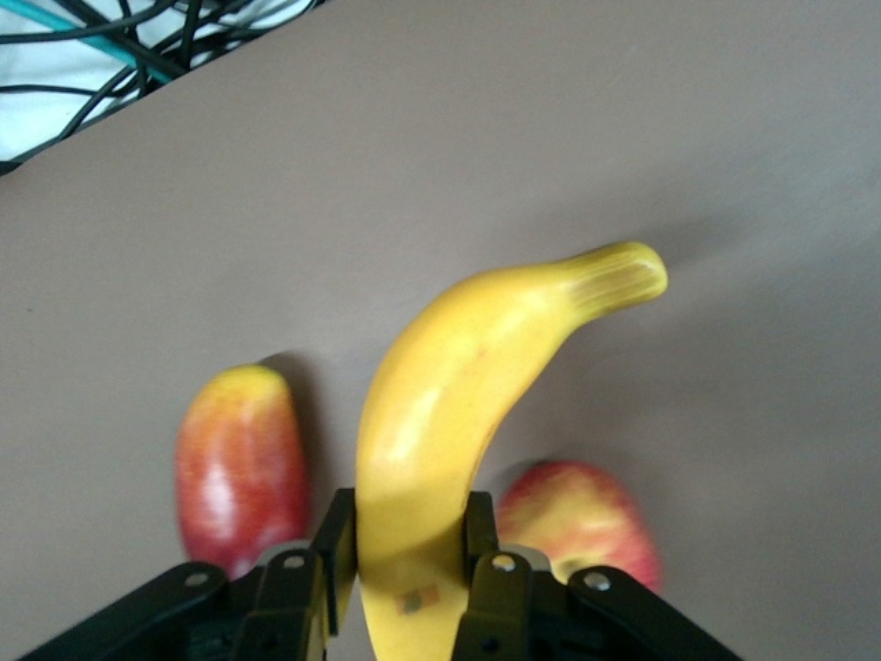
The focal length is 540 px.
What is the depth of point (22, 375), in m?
0.32
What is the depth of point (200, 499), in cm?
25.0
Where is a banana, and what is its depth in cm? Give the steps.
Position in the image: (454, 412)
Edges: (362, 601), (562, 260)
Apparent size = sqrt((562 - 362)**2 + (601 - 260)**2) = 395 px
Physical size ~ 10.9 cm
Depth = focal length * physical size / apparent size = 540 * 10.9 / 395 = 14.9 cm
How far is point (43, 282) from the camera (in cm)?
31.8
